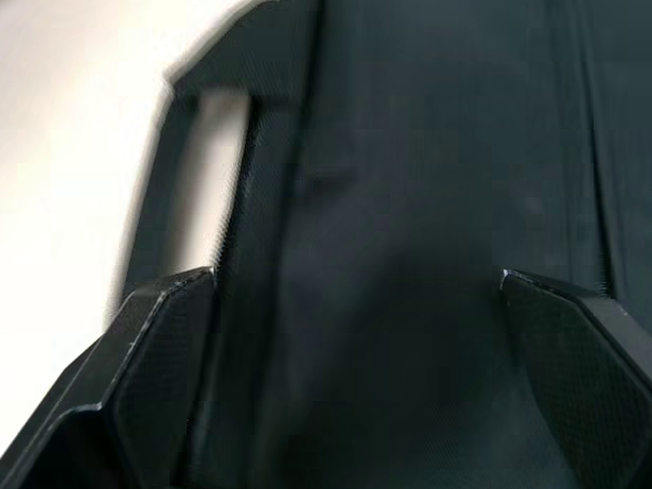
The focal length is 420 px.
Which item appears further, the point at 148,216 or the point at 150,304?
the point at 148,216

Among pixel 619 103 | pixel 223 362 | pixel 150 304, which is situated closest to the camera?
pixel 150 304

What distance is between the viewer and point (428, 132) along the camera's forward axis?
12.1 centimetres

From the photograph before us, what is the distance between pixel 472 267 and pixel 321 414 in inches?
2.04

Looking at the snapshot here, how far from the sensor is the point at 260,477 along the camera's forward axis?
0.091m

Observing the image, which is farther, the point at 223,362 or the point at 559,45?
the point at 559,45

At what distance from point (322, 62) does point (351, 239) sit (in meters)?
0.057

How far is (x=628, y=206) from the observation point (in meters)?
0.113

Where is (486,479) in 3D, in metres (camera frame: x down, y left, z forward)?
(0.051, -0.035, 0.089)

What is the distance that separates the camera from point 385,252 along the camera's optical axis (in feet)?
0.350

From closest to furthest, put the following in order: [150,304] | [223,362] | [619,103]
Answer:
[150,304]
[223,362]
[619,103]

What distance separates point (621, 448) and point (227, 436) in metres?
0.072

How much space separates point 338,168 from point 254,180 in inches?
0.91

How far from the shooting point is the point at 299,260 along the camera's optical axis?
0.106 m

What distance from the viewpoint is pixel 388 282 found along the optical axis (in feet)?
0.344

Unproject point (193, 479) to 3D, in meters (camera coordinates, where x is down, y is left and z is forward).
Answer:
(0.048, 0.027, 0.084)

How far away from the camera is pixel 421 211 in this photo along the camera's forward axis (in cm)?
11.1

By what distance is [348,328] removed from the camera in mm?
101

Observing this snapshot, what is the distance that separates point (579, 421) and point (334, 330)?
5.2 centimetres

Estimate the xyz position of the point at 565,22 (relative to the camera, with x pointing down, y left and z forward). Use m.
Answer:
(-0.073, -0.079, 0.137)

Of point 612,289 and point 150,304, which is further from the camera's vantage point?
point 612,289

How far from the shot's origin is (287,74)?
0.396ft

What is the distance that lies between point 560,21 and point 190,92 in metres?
0.121
